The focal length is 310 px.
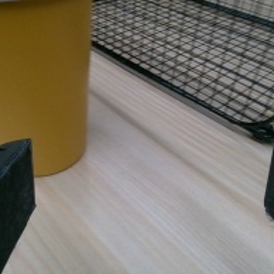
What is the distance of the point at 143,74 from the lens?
27.9cm

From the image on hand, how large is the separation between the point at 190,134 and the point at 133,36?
0.564 feet

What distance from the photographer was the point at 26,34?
124 mm

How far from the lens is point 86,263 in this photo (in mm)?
151

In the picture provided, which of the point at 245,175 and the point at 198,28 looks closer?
the point at 245,175

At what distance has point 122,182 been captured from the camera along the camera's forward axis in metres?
0.19

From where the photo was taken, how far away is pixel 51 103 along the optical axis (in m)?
0.15

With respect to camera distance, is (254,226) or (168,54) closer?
(254,226)

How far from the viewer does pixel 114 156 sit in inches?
8.20

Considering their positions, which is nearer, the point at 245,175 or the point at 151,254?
the point at 151,254

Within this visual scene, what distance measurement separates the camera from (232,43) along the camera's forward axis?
34.3 cm

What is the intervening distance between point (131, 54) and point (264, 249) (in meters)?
0.22

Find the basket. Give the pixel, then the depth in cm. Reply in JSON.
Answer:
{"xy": [245, 41], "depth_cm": 34.5}

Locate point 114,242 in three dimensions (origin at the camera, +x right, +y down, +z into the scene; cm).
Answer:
(-1.2, 5.5, 16.0)

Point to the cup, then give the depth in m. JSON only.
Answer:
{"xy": [11, 62], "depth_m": 0.131}

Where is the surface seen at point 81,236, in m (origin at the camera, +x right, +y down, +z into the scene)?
(-0.030, 0.053, 0.162)

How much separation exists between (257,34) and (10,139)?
1.029ft

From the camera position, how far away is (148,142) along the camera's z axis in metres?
0.22
